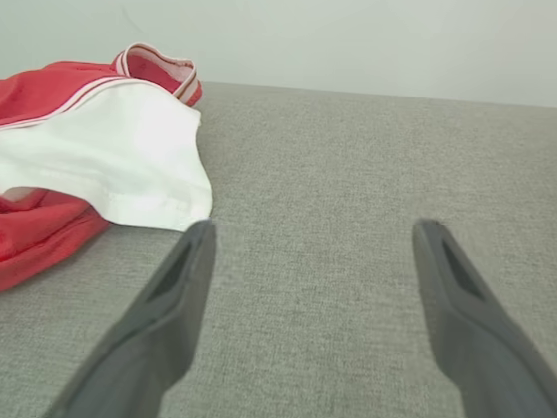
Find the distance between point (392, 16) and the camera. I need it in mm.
570 mm
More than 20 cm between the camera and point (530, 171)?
yes
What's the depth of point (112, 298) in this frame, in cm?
23.6 cm
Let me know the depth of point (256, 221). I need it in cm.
27.6 cm
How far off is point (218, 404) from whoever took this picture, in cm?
19.2 cm
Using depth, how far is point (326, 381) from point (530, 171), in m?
0.210 m
